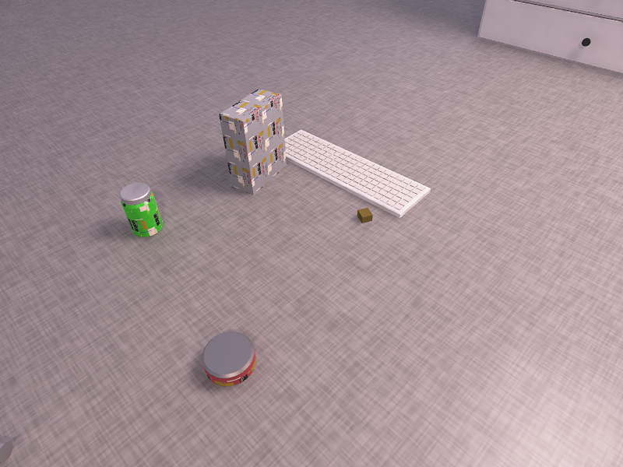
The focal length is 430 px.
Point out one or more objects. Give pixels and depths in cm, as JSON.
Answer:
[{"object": "keyboard", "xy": [354, 173], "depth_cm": 108.4}, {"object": "box", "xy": [254, 140], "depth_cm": 97.7}, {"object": "can", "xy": [229, 359], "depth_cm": 68.7}, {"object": "block", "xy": [364, 215], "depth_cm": 96.4}]

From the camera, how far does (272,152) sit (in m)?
1.06

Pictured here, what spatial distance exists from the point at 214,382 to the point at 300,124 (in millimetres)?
848

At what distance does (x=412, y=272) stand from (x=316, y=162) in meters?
0.42

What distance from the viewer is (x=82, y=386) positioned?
69.5 cm

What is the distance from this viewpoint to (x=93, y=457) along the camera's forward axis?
615mm

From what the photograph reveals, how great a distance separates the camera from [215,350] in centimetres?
69.9

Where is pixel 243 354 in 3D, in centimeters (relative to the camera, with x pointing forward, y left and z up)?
(69.3, 11.0, -19.5)

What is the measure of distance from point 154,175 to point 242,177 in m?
0.26

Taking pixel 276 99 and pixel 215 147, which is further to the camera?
pixel 215 147

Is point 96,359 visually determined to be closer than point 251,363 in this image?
No

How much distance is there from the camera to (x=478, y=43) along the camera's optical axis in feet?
5.82

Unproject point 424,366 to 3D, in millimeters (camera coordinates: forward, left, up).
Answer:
(710, -187, -219)

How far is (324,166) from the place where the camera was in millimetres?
1109

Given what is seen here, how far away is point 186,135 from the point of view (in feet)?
4.17

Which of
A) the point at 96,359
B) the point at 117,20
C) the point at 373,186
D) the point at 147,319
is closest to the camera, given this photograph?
the point at 96,359

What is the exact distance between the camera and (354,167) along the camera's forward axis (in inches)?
43.45

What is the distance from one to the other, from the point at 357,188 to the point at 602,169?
0.64 m
